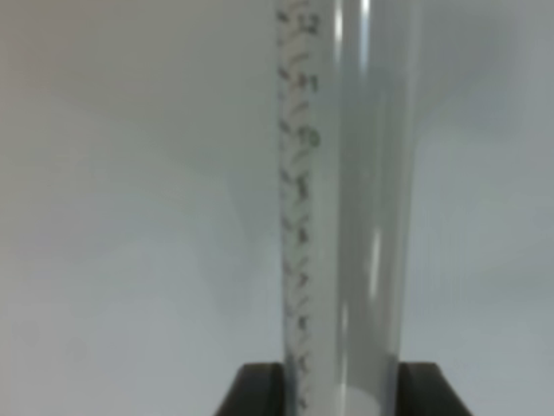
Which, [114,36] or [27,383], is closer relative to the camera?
[114,36]

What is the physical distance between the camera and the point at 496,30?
0.160m

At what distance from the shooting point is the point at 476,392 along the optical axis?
18.2 centimetres

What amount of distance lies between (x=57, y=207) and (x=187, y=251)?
2.8 cm

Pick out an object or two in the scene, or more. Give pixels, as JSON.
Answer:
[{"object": "test tube", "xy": [334, 199]}]

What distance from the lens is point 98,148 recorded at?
0.165 meters

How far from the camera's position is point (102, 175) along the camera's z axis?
0.167m

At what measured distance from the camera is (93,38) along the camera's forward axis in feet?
0.521

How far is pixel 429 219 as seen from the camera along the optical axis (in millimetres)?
170

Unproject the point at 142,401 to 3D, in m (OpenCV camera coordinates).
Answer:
(-0.029, 0.042, 0.181)

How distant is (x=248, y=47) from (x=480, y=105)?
0.048m

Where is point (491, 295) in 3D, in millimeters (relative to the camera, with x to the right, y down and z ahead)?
(47, 19, 176)

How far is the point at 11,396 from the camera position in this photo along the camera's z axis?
18.0cm

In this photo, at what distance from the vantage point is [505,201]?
170 mm

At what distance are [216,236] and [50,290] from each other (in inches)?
1.43

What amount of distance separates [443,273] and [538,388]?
36mm
